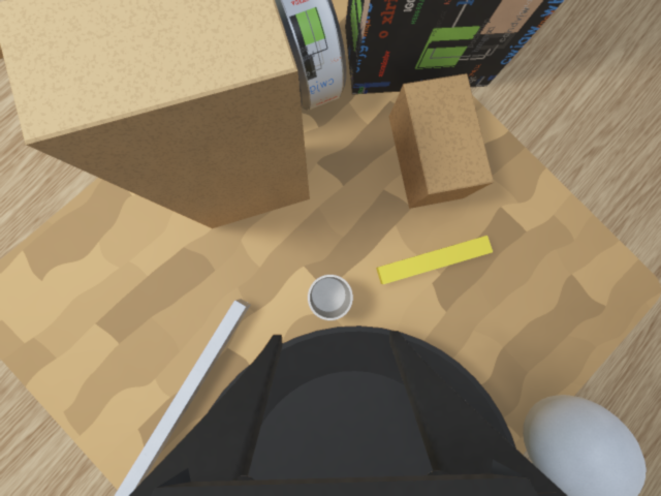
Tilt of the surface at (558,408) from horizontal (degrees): 83
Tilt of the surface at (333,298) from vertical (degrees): 90
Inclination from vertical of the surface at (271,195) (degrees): 0
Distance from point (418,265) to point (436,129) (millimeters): 103
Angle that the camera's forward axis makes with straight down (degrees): 6
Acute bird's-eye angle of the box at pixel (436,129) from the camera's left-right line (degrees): 79
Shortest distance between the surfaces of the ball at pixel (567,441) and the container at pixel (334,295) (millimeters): 157
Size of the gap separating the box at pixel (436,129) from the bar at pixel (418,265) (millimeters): 36
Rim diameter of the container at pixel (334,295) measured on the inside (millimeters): 29
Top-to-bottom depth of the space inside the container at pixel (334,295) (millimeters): 31
